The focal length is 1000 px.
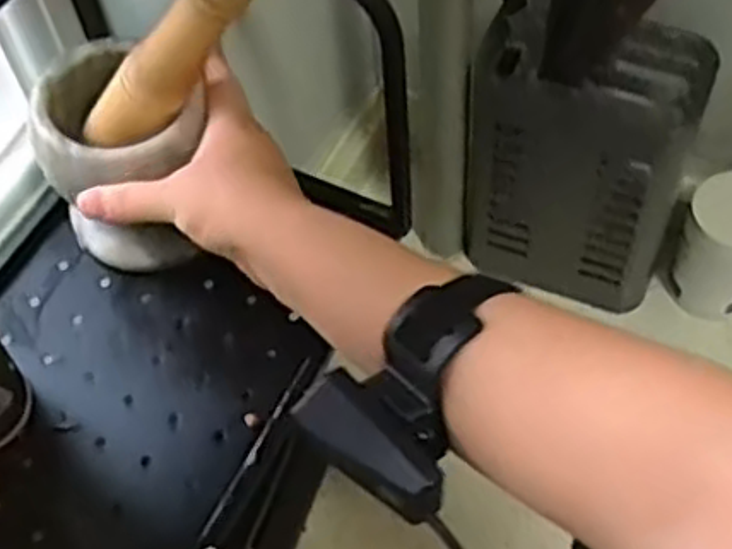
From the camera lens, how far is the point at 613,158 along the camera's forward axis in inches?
25.23

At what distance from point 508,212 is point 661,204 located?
4.45 inches

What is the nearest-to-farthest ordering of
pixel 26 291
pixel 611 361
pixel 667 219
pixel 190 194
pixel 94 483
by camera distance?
pixel 611 361 < pixel 190 194 < pixel 94 483 < pixel 26 291 < pixel 667 219

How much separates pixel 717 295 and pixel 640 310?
6.3 cm

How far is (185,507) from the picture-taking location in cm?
56.1

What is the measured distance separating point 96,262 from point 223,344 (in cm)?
10.4

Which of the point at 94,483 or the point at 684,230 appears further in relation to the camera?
the point at 684,230

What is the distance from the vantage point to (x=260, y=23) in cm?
66.1

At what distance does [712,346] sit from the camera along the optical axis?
2.503 feet

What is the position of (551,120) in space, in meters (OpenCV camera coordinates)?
(0.121, -0.099, 0.645)

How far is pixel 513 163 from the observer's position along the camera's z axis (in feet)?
2.280

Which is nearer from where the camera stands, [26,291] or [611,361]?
[611,361]

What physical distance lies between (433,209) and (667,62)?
21.8 centimetres

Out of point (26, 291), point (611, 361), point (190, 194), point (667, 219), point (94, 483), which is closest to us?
point (611, 361)

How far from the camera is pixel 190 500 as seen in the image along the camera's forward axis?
1.851 feet

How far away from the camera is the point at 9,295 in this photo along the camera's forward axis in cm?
63.9

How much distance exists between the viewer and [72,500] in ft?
1.848

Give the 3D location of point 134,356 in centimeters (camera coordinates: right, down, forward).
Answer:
(-13.9, 5.1, 61.9)

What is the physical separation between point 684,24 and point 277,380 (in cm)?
36.8

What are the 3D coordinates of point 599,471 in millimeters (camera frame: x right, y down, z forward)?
(85, 72, 353)

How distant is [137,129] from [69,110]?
5.2 centimetres

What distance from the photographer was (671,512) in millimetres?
332
